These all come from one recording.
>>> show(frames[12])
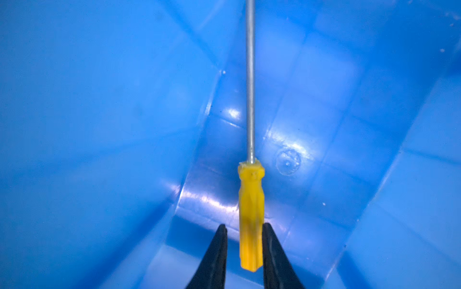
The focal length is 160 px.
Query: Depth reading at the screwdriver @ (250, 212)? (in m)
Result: Roughly 0.091 metres.
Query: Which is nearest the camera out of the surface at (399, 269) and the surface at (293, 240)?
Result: The closer one is the surface at (399, 269).
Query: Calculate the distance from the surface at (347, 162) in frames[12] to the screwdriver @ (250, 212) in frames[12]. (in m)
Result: It comes to 0.073 metres.
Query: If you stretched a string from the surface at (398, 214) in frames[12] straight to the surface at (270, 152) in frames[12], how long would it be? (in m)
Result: Somewhere around 0.084 metres.
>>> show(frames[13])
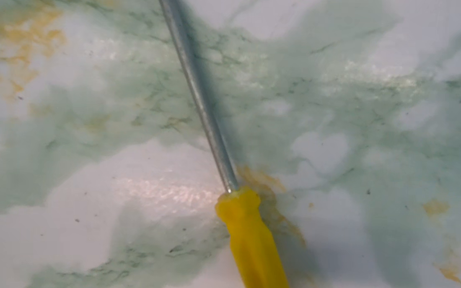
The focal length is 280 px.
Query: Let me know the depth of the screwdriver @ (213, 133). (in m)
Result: Close to 0.105 metres.
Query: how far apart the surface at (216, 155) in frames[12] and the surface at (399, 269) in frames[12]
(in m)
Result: Around 0.121 metres, point to point.
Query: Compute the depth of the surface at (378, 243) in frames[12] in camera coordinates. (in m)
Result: It's about 0.103 metres away.
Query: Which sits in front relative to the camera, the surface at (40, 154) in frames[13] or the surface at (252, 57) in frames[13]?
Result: Should be the surface at (252, 57) in frames[13].
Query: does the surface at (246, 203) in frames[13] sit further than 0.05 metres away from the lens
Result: Yep.
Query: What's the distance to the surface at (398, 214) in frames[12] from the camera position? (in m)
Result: I'd say 0.099 metres.
